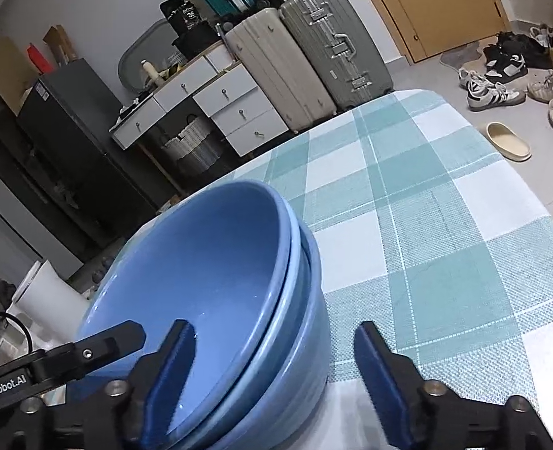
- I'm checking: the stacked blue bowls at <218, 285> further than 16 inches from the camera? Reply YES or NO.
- NO
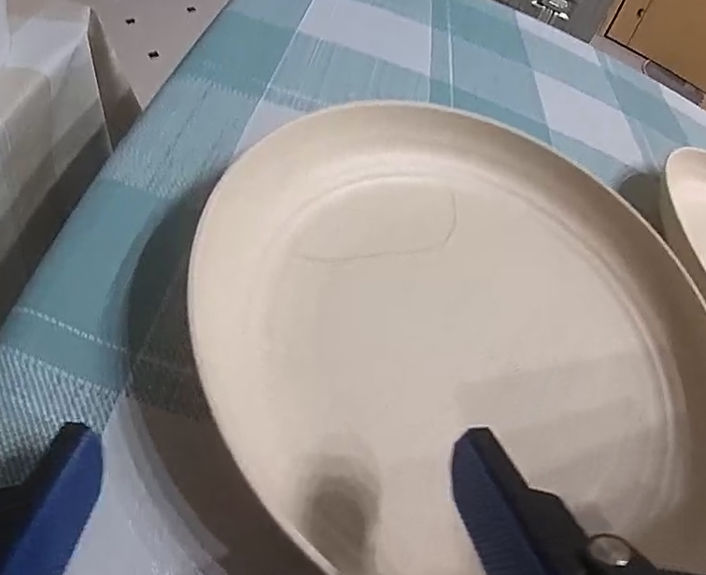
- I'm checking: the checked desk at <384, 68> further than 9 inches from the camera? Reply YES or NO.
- YES
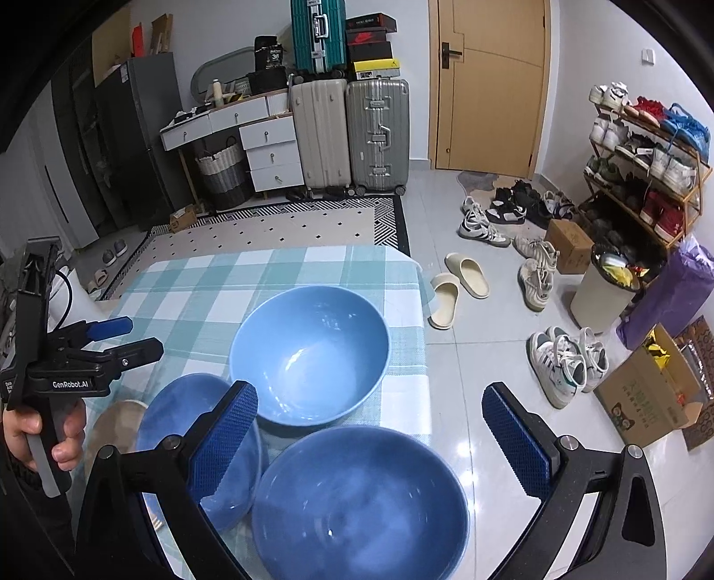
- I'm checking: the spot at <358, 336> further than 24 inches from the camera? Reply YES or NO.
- NO
